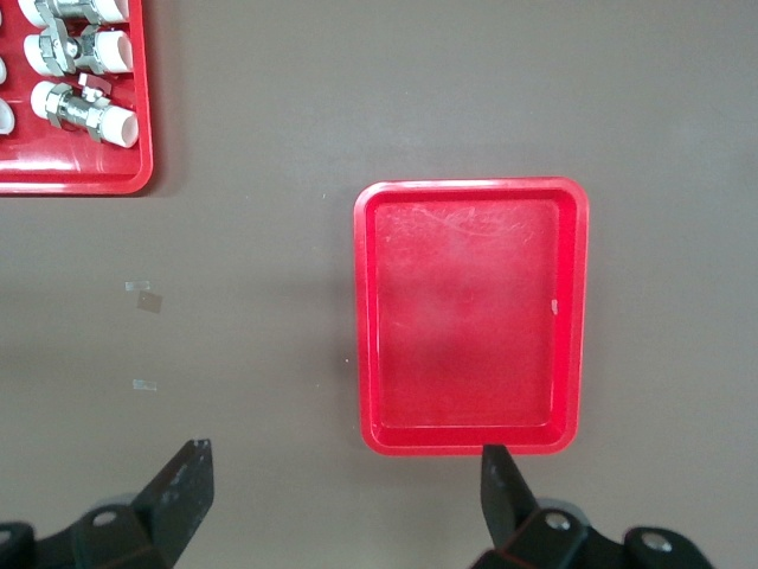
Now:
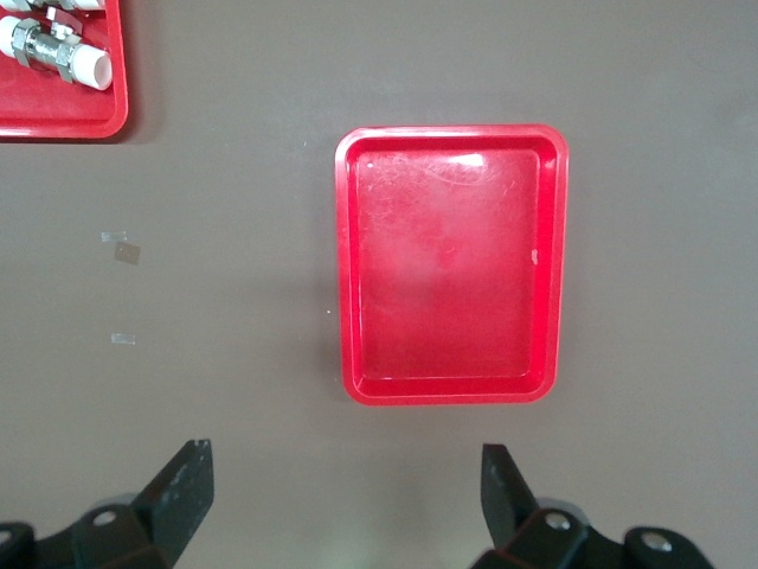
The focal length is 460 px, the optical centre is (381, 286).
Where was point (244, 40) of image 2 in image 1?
[265, 97]
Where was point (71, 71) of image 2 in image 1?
[100, 131]
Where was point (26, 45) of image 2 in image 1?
[59, 108]
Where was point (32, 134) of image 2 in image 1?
[62, 189]
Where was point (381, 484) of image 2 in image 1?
[400, 532]
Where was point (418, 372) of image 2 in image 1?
[437, 421]
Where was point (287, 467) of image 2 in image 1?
[304, 514]
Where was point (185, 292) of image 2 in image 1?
[205, 340]
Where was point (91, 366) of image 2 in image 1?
[113, 412]
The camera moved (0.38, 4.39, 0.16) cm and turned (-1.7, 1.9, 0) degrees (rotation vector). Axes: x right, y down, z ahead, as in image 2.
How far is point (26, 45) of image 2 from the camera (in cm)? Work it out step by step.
Match in image 1: (59, 108)
Lens distortion: small
With the camera's turn undone = (59, 108) rotated by (1.7, -1.9, 0) degrees = (32, 88)
Parallax in y = 88 − 45 = 43 px
Pixels from centre = 88 − 286 = -198 px
Depth = (focal length × move down − pixels from centre × move ahead) ÷ parallax = (460 × 4.39 − (-198) × 0.16) ÷ 43 = (2019.4 − (-31.68)) ÷ 43 = 2051.08 ÷ 43 = 47.7 cm
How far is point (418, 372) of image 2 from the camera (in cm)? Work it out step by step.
Match in image 1: (437, 421)
Lens distortion: small
With the camera's turn undone = (437, 421) rotated by (1.7, -1.9, 0) degrees = (421, 406)
Parallax in y = 406 − 372 = 34 px
Pixels from centre = 406 − 286 = 120 px
Depth = (focal length × move down − pixels from centre × move ahead) ÷ parallax = (460 × 4.39 − 120 × 0.16) ÷ 34 = (2019.4 − 19.2) ÷ 34 = 2000.2 ÷ 34 = 58.8 cm
